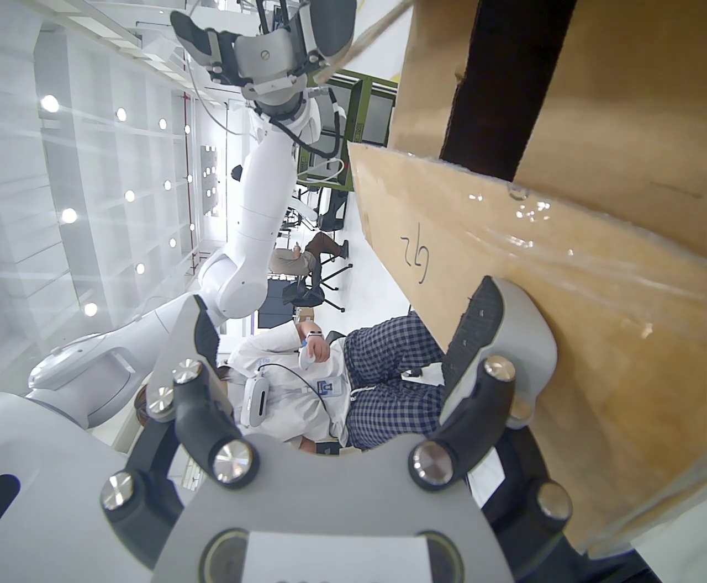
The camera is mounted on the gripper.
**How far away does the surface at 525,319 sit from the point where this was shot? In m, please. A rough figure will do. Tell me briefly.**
Roughly 0.08 m.

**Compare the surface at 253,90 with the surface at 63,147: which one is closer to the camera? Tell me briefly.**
The surface at 253,90, I think.

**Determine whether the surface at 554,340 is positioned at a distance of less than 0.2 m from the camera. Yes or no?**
Yes

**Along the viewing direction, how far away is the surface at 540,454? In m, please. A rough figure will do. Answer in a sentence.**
It's roughly 0.07 m from the lens.

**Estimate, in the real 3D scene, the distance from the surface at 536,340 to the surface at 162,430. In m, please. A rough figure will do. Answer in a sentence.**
It's about 0.11 m.

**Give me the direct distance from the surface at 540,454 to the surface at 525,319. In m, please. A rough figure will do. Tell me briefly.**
Best guess: 0.04 m.

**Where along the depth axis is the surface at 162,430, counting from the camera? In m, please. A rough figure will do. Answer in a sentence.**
It's 0.07 m away.

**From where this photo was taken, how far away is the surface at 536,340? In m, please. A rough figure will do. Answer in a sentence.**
It's roughly 0.07 m from the lens.

